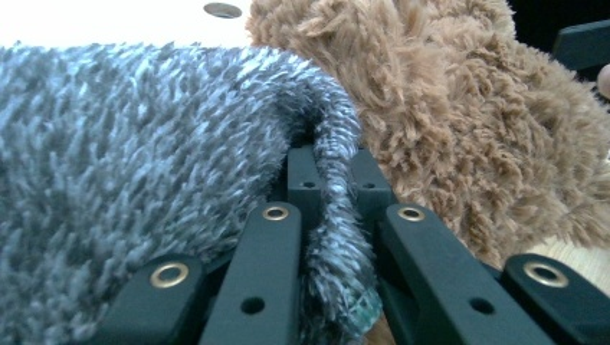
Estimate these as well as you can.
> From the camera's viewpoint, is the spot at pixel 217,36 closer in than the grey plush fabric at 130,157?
Nope.
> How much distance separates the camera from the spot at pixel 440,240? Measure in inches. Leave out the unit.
2.6
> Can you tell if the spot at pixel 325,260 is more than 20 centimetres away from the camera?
Nope.
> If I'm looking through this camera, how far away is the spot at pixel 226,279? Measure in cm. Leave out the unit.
5.6
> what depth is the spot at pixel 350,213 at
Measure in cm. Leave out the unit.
8.6
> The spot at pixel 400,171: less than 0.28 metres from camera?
Yep.
